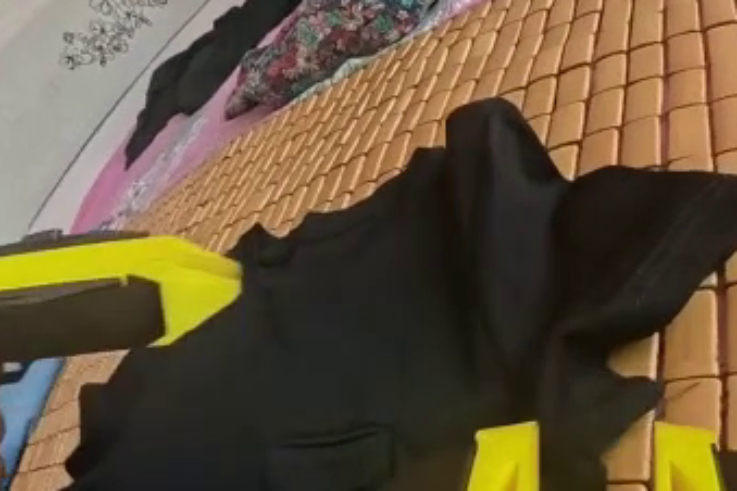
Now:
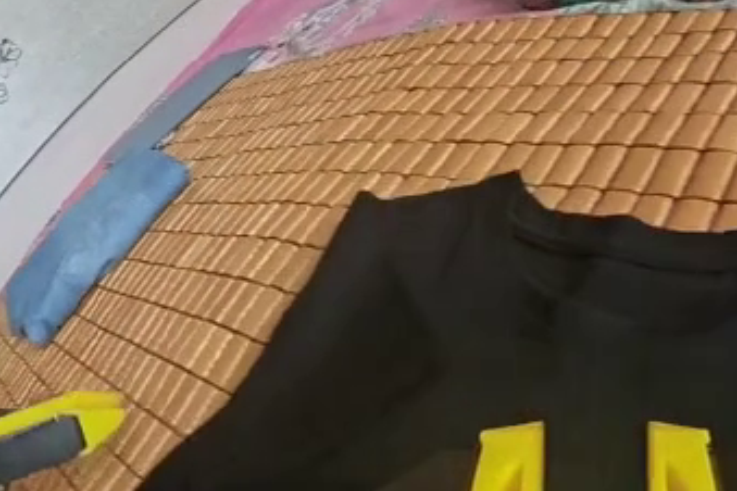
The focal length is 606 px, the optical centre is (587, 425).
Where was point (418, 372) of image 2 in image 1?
[208, 375]
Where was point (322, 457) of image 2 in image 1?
[161, 455]
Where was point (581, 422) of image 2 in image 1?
[291, 352]
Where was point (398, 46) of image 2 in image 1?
[196, 176]
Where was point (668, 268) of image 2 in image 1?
[338, 236]
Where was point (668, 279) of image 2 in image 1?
[338, 243]
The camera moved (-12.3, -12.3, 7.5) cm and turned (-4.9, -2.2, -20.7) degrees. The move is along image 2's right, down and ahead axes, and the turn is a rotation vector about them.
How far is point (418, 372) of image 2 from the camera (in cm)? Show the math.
In image 1: (208, 375)
Lens distortion: too large to triangulate
Depth by eye ~ 28.5 cm
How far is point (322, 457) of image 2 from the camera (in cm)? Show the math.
In image 1: (161, 455)
Lens distortion: too large to triangulate
Depth by eye ~ 27.4 cm
